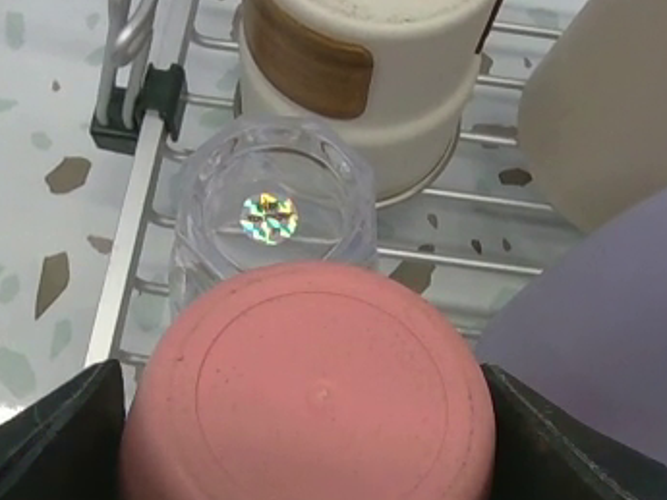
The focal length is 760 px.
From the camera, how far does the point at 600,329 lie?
0.517ft

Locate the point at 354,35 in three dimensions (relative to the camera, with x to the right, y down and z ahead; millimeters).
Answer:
(5, -49, 178)

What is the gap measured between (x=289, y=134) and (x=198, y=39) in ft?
0.531

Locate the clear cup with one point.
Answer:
[267, 215]

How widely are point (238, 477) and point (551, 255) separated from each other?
0.719ft

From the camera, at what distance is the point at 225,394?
0.112 m

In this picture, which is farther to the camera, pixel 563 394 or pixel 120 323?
pixel 120 323

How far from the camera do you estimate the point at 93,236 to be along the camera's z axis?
288 mm

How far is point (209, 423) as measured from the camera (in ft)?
0.358

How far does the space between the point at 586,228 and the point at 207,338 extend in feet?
0.555

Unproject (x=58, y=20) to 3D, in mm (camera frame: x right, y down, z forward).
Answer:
(-117, -98, 325)

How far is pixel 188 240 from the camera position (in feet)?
0.563

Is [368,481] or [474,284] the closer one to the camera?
[368,481]

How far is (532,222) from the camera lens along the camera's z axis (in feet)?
0.996

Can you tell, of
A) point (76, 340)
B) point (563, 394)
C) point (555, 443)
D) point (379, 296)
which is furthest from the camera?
point (76, 340)

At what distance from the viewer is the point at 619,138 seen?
22.0 cm

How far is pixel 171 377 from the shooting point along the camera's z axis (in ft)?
0.375

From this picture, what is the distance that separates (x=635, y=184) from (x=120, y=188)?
0.607 ft
